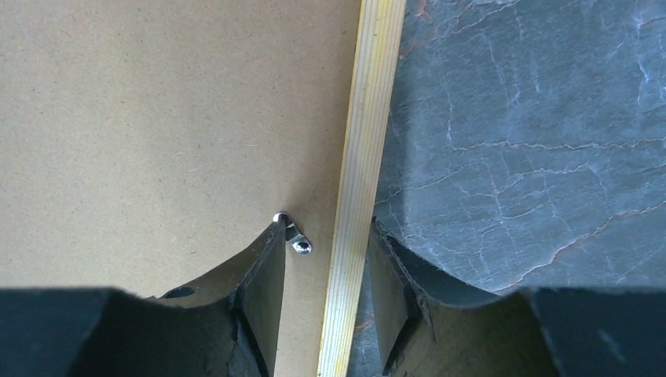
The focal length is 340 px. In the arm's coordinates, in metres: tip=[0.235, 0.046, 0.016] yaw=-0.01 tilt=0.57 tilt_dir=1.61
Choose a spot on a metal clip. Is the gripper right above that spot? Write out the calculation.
Metal clip: pixel (299, 244)
Where the gripper would land: (328, 218)
Gap right in the picture ≈ -0.013 m
Gap up in the picture ≈ -0.013 m
Picture right, in the arm's axes = (cos(yaw), sin(yaw)) = (cos(-0.01), sin(-0.01)) = (1.000, -0.010)
Picture up, in the arm's axes = (-sin(yaw), cos(yaw)) = (0.010, 1.000)
Move = gap right × picture right + gap up × picture up = -0.013 × (1.000, -0.010) + (-0.013) × (0.010, 1.000) = (-0.013, -0.013) m
Target = tip + move = (0.235, 0.046) + (-0.013, -0.013) = (0.222, 0.033) m
Length of the move = √((-0.013)² + (-0.013)²) = 0.018 m
Lined up (within 0.02 m)? 0.018 < 0.02, so yes
